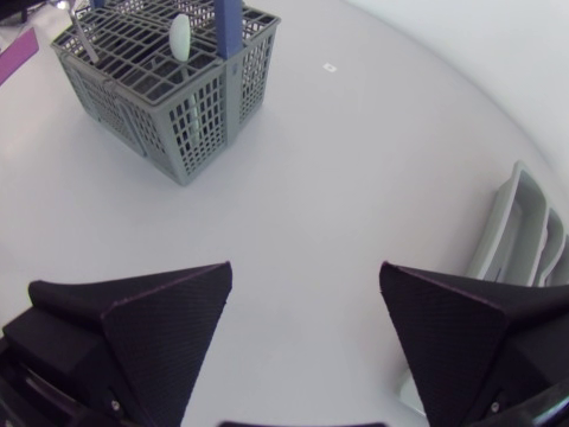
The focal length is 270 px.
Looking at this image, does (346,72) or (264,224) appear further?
(346,72)

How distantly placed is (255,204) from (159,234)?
0.10 m

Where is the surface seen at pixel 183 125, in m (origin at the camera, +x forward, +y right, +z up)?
(0.185, -0.077, 0.065)

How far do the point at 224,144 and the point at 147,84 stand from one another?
11.7 cm

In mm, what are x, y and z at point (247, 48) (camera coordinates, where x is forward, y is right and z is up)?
(179, -32, 127)

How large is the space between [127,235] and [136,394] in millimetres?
218

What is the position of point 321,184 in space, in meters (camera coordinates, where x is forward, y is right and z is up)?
(0.276, 0.038, 0.030)

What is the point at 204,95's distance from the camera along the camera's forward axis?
0.586 feet

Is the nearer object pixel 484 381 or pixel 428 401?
pixel 484 381

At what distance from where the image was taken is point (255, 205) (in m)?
0.26

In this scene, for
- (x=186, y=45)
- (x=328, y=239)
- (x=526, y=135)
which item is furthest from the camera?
(x=526, y=135)

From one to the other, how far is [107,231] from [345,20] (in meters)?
0.53

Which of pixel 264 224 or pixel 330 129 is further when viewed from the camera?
pixel 330 129

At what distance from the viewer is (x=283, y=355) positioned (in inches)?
8.31

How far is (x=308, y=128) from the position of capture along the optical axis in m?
0.30

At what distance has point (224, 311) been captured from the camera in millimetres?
219

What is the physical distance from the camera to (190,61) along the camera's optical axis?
0.522 ft

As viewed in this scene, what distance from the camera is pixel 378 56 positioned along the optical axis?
384mm

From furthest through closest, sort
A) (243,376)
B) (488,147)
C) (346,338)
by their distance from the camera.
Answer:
(488,147) > (346,338) > (243,376)

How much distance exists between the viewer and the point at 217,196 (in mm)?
256

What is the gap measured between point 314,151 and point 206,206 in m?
0.13

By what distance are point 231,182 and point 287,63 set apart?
20.4 centimetres

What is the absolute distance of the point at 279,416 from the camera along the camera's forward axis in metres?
0.19
